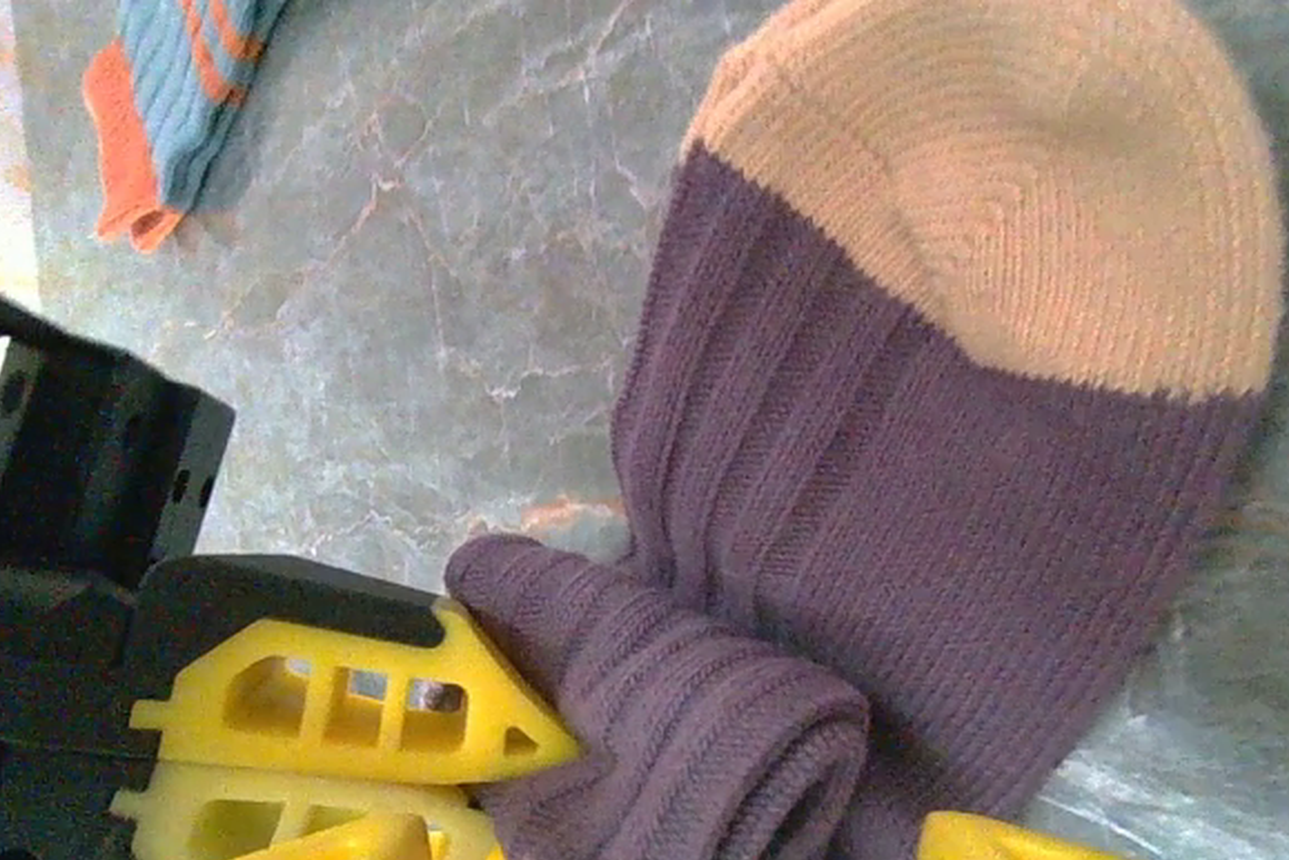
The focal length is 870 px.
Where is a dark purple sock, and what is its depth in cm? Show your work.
Pixel: (884, 513)
Opposite edges: (617, 402), (1122, 676)
Apparent size = √((1122 - 617)² + (676 - 402)²) = 575 px
Physical size ≈ 8.8 cm
Distance = focal length · physical size / apparent size = 870 · 8.8 / 575 = 13.3 cm
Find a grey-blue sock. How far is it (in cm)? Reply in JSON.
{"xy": [174, 90], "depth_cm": 29.3}
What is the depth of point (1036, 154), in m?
0.10
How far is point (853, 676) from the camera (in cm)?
12.9
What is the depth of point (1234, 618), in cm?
10.1
